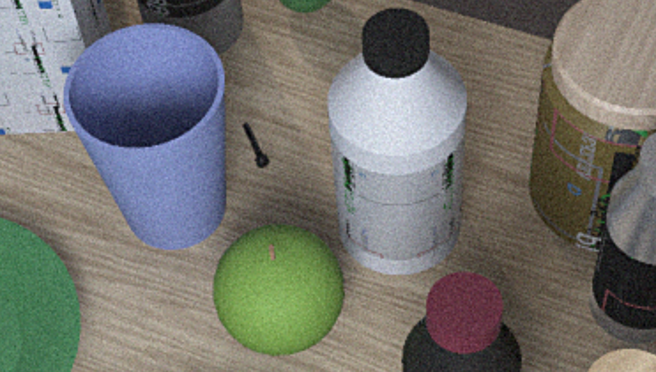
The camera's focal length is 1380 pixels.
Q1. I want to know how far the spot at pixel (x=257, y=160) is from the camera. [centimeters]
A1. Around 77cm.

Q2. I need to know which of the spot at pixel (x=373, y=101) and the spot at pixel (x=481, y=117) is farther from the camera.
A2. The spot at pixel (x=481, y=117), by depth.

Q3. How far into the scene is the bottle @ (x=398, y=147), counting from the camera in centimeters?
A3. I'd say 64cm.

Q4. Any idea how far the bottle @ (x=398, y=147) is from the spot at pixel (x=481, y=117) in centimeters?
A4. Around 16cm, point to point.

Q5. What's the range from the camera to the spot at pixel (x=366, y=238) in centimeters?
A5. It's roughly 71cm from the lens.

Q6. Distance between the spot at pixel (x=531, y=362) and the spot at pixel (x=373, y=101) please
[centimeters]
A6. Straight line: 16cm.

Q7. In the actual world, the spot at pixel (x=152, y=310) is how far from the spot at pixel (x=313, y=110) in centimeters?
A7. I'd say 15cm.

